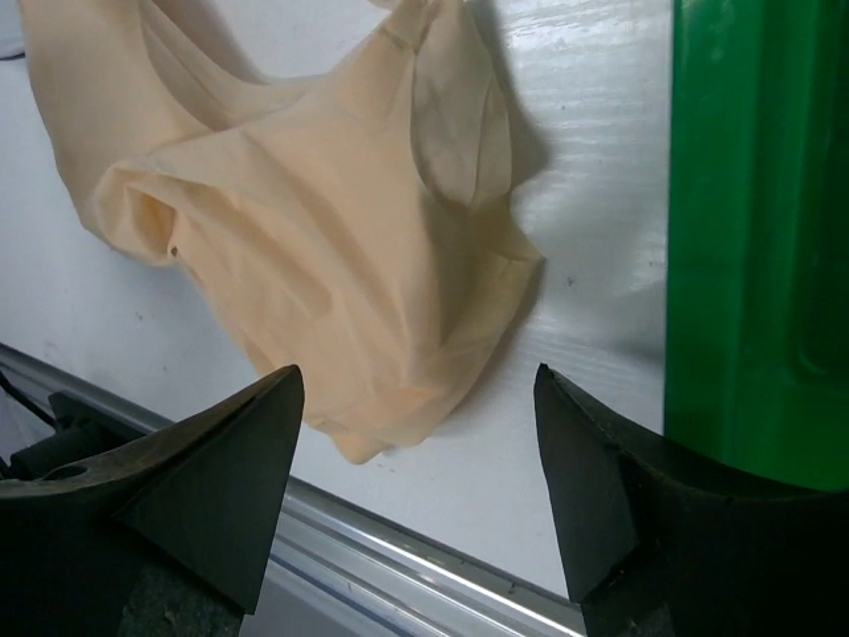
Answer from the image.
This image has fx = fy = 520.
distance camera to the bag located at (332, 209) (centimeters) = 17.0
the bag located at (332, 209) lateral offset (centimeters; positive means right) = -2.9
